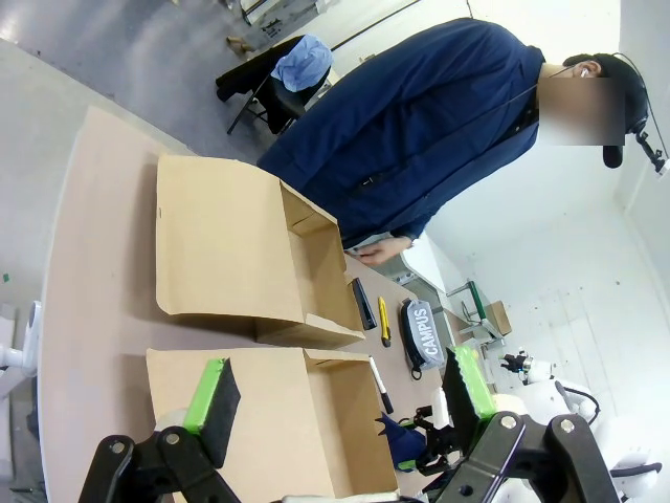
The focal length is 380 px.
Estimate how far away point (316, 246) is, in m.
0.727
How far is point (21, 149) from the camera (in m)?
0.911
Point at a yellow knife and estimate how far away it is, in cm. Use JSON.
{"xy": [384, 320], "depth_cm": 94.3}
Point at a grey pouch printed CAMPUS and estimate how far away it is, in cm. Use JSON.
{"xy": [424, 334], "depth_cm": 105.6}
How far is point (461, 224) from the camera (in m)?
3.401
